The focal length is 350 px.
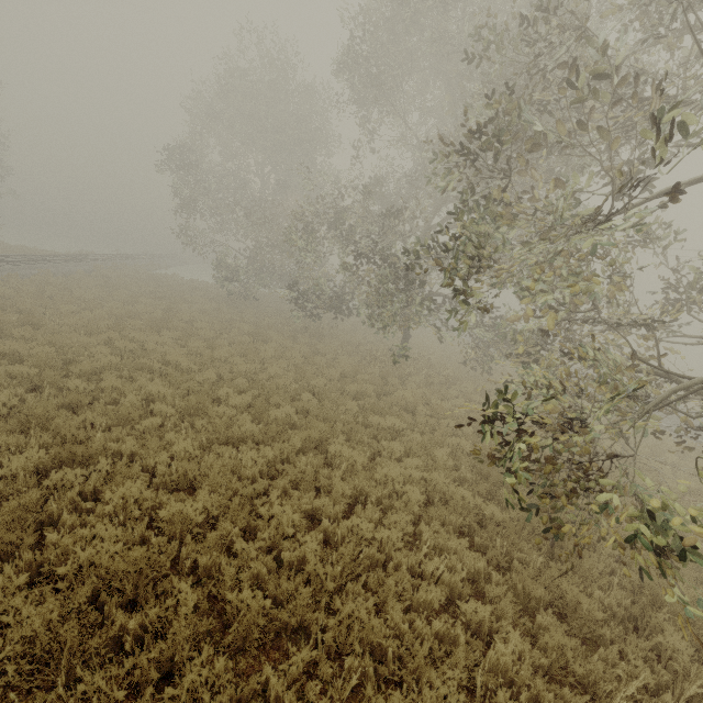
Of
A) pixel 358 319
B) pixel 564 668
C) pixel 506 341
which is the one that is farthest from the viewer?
pixel 358 319

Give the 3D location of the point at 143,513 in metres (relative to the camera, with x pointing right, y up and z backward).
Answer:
(-3.31, -2.57, -5.59)

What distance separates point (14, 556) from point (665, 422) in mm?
23360

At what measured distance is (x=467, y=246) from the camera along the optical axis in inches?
218

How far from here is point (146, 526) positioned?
5469 mm

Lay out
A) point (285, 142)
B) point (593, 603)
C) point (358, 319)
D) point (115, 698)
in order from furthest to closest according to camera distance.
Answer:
point (358, 319)
point (285, 142)
point (593, 603)
point (115, 698)

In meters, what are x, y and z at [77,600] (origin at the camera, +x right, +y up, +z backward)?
(-3.10, -2.81, -3.97)

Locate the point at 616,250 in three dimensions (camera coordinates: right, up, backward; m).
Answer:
(5.45, 2.07, -7.23)

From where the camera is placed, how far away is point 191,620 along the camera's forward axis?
388cm

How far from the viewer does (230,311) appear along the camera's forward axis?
22.0 m

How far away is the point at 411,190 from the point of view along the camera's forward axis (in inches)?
752

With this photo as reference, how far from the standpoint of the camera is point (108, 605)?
13.1ft

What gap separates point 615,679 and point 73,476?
812 centimetres

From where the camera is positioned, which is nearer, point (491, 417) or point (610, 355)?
point (491, 417)

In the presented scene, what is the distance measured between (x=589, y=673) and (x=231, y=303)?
23929 mm

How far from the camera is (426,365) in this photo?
703 inches

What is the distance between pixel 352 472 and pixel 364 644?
357 centimetres

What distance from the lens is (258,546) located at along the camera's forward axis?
17.0ft

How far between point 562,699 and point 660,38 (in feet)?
32.4

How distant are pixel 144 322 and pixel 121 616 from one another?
13961 mm

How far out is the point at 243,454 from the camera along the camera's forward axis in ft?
24.5

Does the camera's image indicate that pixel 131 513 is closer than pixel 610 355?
Yes

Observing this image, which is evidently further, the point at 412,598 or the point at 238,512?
the point at 238,512
